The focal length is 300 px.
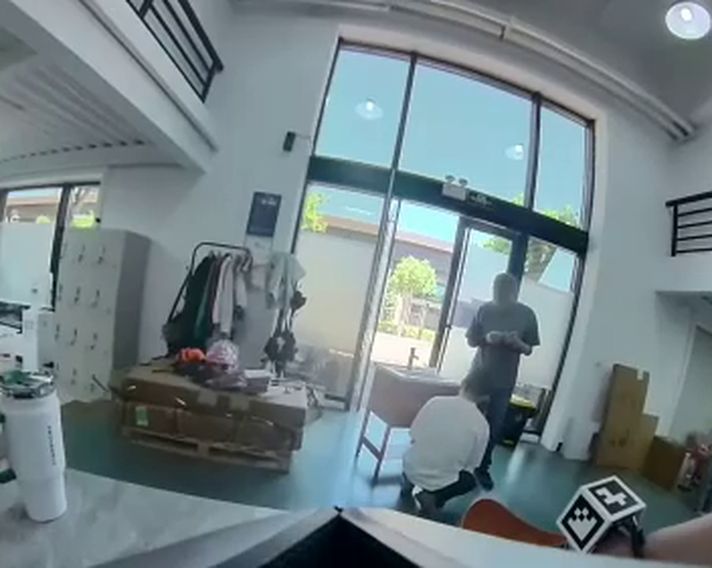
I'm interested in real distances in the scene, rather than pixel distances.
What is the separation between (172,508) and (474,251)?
140.35 inches

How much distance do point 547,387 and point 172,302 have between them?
4447mm

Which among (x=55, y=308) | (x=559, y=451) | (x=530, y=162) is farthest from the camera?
(x=530, y=162)

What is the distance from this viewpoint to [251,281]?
275.7 centimetres

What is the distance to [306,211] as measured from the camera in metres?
3.38

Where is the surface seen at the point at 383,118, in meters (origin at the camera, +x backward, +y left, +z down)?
(-3.489, -0.324, -1.924)

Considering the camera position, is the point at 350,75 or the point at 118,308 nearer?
the point at 118,308

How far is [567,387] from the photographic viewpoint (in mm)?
3081

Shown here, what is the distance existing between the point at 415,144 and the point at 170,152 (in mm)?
2540

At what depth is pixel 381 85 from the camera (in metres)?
3.53

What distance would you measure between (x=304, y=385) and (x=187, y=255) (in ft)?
6.24

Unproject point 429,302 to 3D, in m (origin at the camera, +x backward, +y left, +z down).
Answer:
(-3.397, -0.822, 0.189)

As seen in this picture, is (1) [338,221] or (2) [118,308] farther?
(1) [338,221]

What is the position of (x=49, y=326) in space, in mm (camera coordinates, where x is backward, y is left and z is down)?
(-2423, 3318, 263)

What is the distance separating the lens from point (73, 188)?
3.21m

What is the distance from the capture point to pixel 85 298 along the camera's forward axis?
96.69 inches

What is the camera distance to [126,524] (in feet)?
1.04

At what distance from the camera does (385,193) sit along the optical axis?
339.4 centimetres

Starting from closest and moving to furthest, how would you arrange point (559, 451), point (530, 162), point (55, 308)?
point (55, 308) < point (559, 451) < point (530, 162)

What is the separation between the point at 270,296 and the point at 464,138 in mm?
2860

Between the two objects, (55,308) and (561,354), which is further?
(561,354)

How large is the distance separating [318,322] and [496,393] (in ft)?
6.33

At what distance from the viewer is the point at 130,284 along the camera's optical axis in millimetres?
2687
